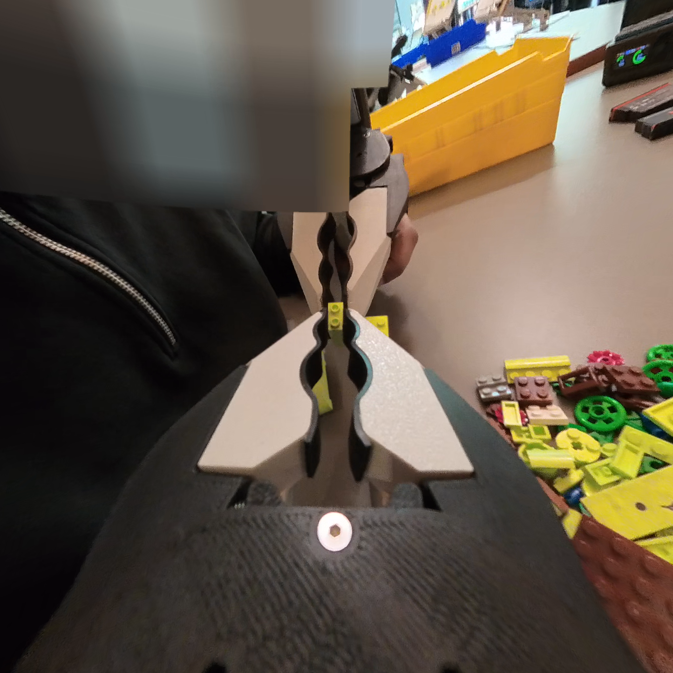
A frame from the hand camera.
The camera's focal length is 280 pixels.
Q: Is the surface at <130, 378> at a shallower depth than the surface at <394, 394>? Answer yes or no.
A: No.
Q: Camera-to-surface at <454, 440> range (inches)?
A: 2.8 inches.
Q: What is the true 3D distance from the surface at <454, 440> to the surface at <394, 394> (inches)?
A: 0.8 inches.
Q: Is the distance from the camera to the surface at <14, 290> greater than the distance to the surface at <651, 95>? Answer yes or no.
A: No.
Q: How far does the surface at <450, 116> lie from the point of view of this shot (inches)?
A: 14.0 inches.
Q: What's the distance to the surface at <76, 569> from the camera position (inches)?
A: 4.9 inches.
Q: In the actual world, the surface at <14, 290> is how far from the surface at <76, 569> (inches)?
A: 5.3 inches.
